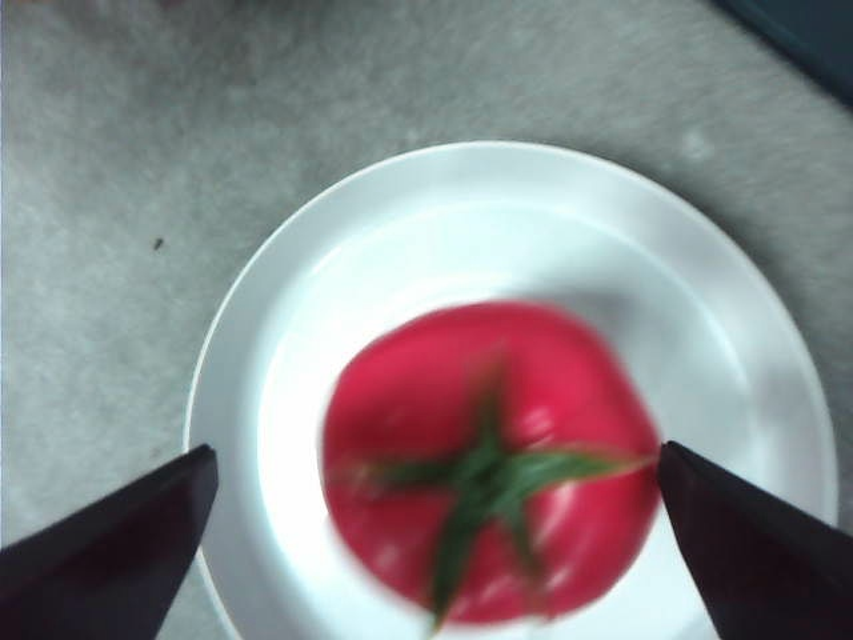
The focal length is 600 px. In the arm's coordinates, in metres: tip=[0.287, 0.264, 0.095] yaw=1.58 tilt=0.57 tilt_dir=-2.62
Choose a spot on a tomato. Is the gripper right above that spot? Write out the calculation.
Tomato: pixel (489, 459)
Going straight down, the gripper lands at: (445, 460)
Gap right in the image ≈ 0.009 m
Gap up in the image ≈ 0.001 m
Image right, in the arm's axes = (cos(yaw), sin(yaw)) = (cos(1.58), sin(1.58)) = (-0.009, 1.000)
Image up, in the arm's axes = (-sin(yaw), cos(yaw)) = (-1.000, -0.009)
Move = gap right × image right + gap up × image up = 0.009 × (-0.009, 1.000) + 0.001 × (-1.000, -0.009) = (-0.001, 0.009) m
Target = tip + move = (0.287, 0.264) + (-0.001, 0.009) = (0.286, 0.273) m
Distance to move = √((-0.001)² + 0.009²) = 0.009 m
Lined up (within 0.02 m)? 0.009 < 0.02, so yes
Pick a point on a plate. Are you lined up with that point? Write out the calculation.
Plate: pixel (333, 266)
Going straight down, the gripper lands at: (445, 460)
Gap right in the image ≈ -0.056 m
Gap up in the image ≈ 0.055 m
Image right, in the arm's axes = (cos(yaw), sin(yaw)) = (cos(1.58), sin(1.58)) = (-0.009, 1.000)
Image up, in the arm's axes = (-sin(yaw), cos(yaw)) = (-1.000, -0.009)
Move = gap right × image right + gap up × image up = -0.056 × (-0.009, 1.000) + 0.055 × (-1.000, -0.009) = (-0.054, -0.056) m
Target = tip + move = (0.287, 0.264) + (-0.054, -0.056) = (0.233, 0.208) m
Distance to move = √((-0.054)² + (-0.056)²) = 0.078 m
Lined up (within 0.02 m)? 0.078 ≥ 0.02, so no
